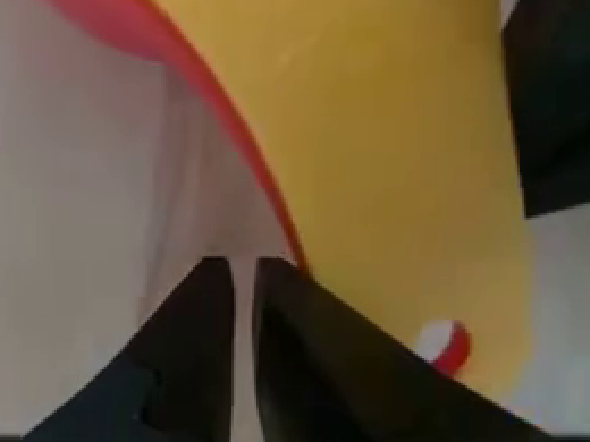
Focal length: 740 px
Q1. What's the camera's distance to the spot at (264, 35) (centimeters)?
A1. From where the picture was taken, the spot at (264, 35) is about 8.6cm away.

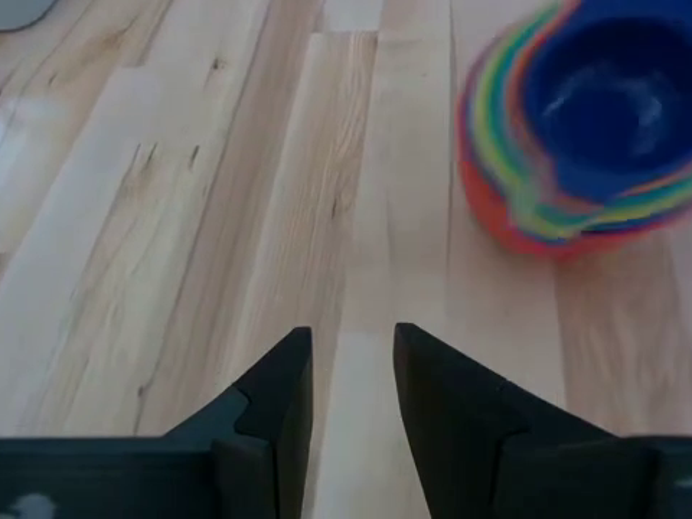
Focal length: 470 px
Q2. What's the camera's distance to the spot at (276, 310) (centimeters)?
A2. From where the picture was taken, the spot at (276, 310) is about 20.3cm away.

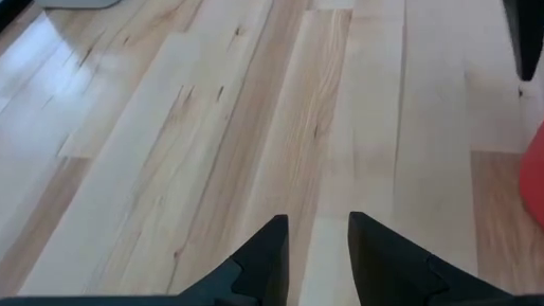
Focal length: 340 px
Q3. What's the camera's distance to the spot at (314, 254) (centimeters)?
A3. From where the picture was taken, the spot at (314, 254) is about 18.8cm away.

